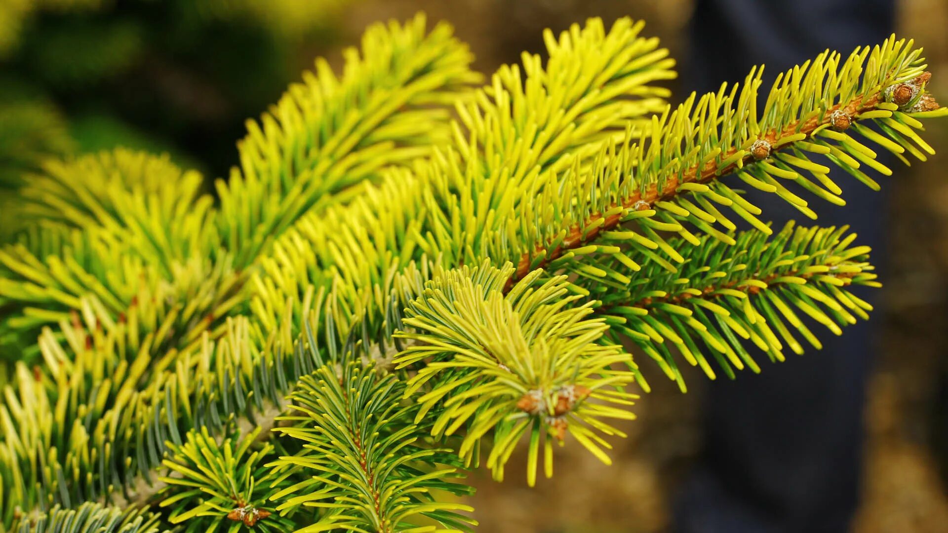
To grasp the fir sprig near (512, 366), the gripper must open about 6.7 centimetres.
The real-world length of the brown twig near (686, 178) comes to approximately 14.3 centimetres.
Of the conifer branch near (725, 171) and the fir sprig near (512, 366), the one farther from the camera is the conifer branch.
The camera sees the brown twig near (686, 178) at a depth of 30.0 centimetres.
